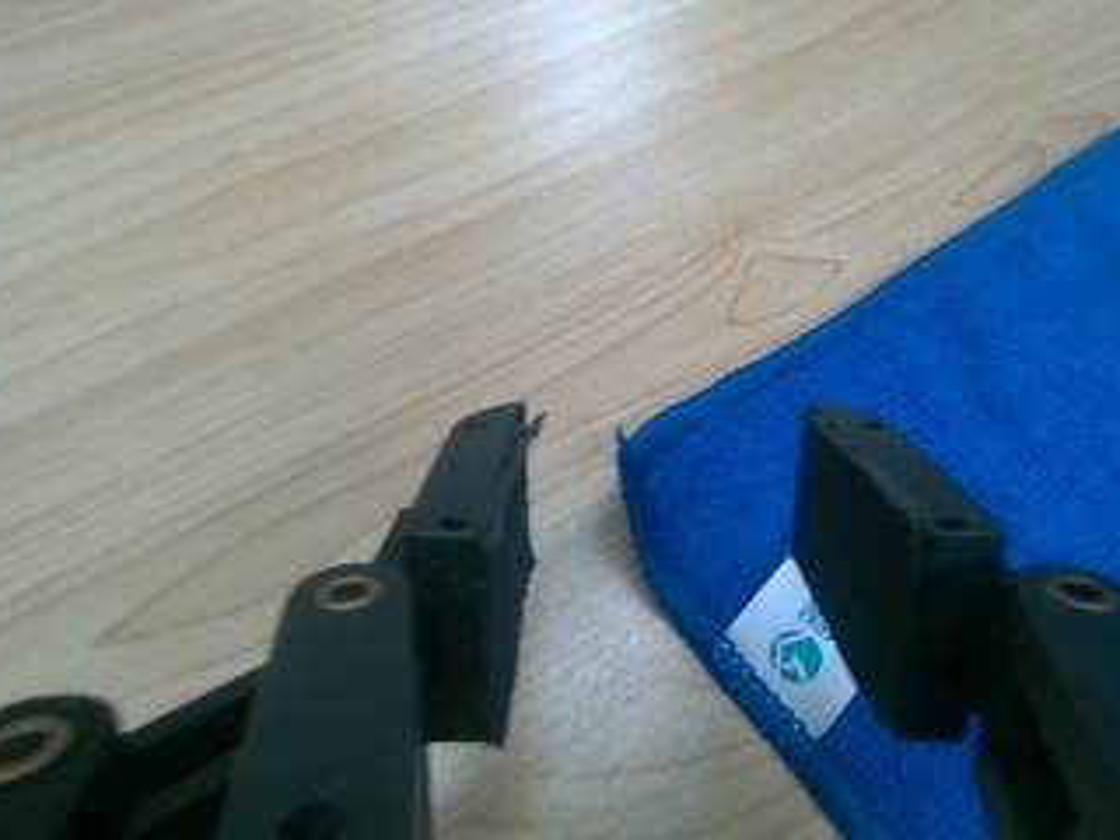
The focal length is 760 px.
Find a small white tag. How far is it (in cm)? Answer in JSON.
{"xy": [778, 631], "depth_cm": 12.6}
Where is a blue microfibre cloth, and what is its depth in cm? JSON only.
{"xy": [1086, 355], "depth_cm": 15.8}
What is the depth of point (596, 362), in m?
0.15
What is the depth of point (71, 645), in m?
0.12
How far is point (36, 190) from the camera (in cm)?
16.4
